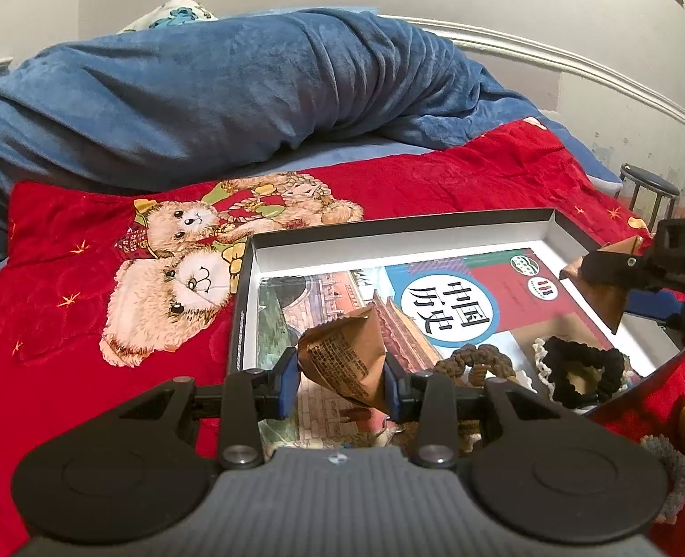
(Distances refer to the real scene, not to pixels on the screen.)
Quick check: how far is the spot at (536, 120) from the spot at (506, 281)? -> 0.508 m.
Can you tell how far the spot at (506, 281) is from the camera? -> 0.268 m.
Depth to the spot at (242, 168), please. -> 0.562 m.
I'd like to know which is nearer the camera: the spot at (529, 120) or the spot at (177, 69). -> The spot at (177, 69).
